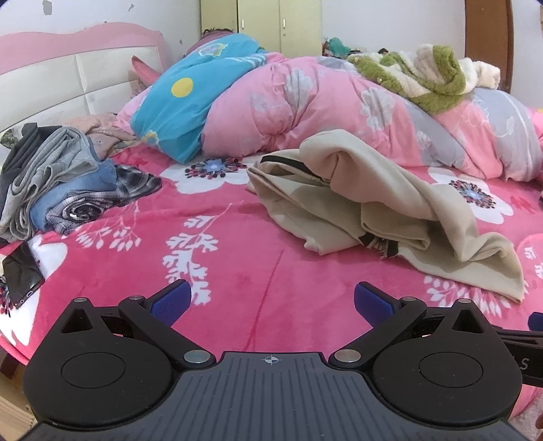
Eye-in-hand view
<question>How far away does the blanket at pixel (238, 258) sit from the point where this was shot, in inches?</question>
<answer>12.2</answer>
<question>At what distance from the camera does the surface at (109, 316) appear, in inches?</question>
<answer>3.1</answer>
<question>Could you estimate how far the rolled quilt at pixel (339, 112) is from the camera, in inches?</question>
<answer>19.5</answer>
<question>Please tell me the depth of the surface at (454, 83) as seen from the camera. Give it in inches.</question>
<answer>15.5</answer>
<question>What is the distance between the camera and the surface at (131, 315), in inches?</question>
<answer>3.1</answer>
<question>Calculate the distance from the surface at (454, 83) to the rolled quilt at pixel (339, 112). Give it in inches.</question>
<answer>11.5</answer>
